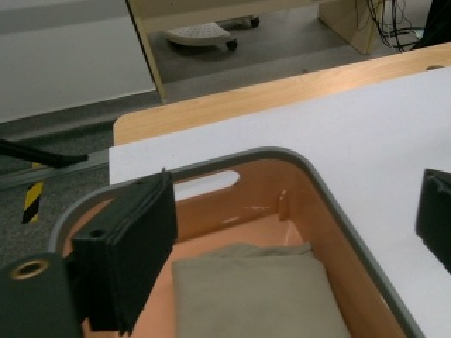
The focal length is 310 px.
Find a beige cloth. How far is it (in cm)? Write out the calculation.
Location: (252, 292)
Opposite edges: (175, 290), (330, 290)
Span in pixels = 330 - 175 = 155 px
Real span ≈ 11.7 cm
Depth = focal length · real span / span in pixels = 310 · 11.7 / 155 = 23.4 cm
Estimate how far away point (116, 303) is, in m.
0.062
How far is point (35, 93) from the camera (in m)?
1.231
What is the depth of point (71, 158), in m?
1.191
